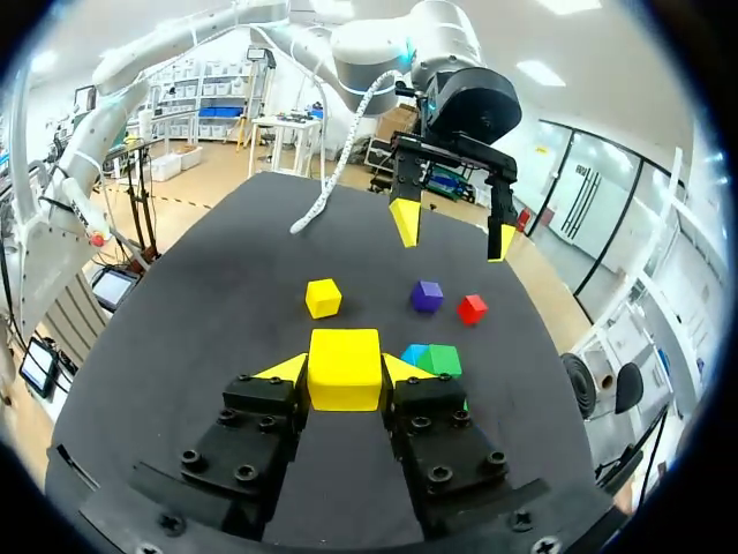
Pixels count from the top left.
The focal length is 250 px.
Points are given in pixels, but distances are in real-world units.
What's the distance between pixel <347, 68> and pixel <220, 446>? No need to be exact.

0.38 metres

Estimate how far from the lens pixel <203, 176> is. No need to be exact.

2.33 metres

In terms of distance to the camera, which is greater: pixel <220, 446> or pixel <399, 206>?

Pixel <399, 206>

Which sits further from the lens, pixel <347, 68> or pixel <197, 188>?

Pixel <197, 188>

